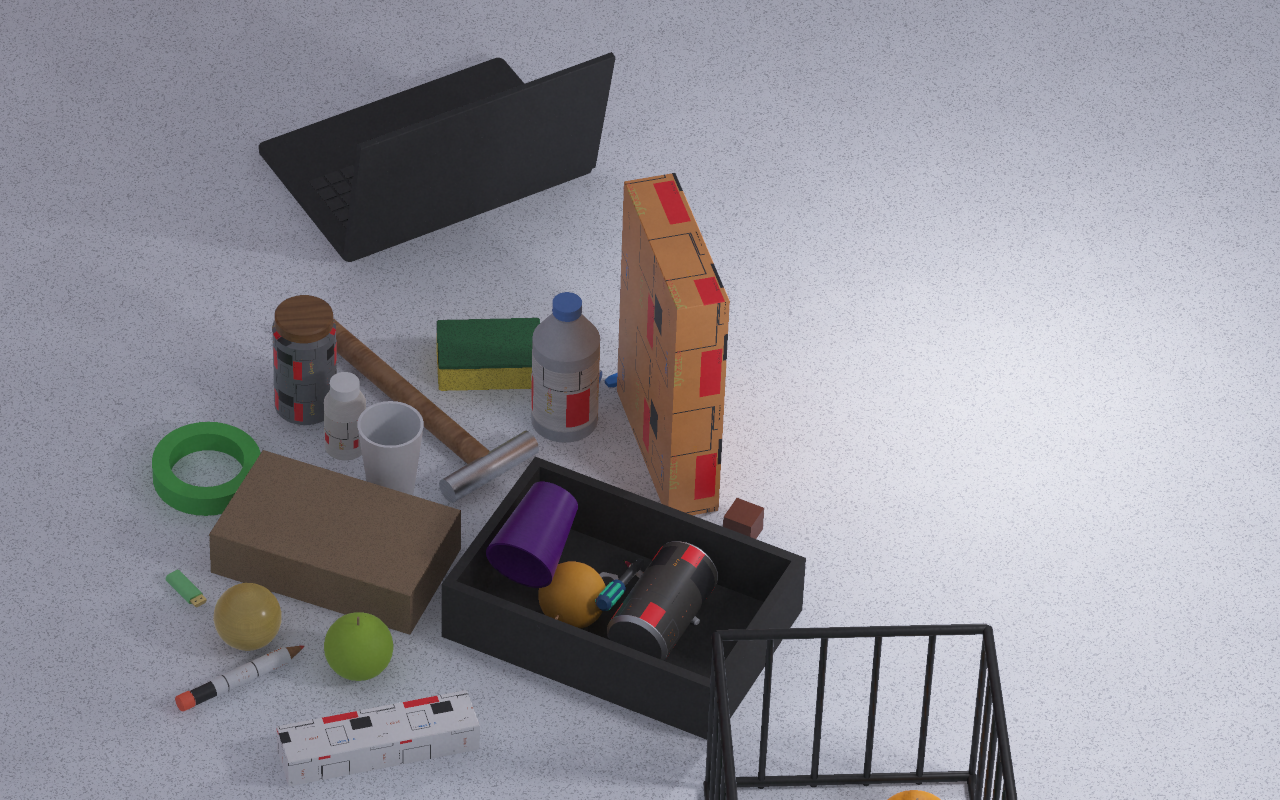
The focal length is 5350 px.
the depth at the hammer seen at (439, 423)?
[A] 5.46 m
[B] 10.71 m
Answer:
[A] 5.46 m
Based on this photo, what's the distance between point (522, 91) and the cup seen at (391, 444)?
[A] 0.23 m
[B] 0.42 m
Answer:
[B] 0.42 m
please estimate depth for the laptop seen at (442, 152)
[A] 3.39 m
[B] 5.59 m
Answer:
[B] 5.59 m
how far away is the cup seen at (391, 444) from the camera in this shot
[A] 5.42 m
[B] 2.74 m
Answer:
[A] 5.42 m
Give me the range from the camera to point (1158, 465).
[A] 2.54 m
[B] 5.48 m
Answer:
[B] 5.48 m
